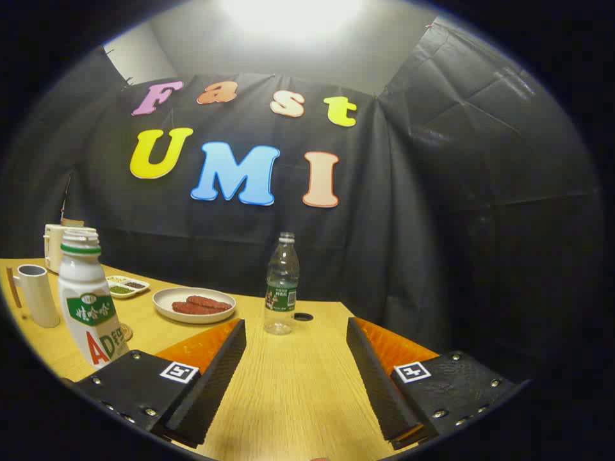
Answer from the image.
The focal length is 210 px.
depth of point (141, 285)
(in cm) 41.2 cm
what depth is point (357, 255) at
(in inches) 33.8 in
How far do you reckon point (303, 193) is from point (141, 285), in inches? 27.6 in
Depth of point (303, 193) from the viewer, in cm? 85.1 cm
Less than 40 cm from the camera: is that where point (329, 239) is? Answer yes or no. no
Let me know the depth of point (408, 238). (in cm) 69.6 cm
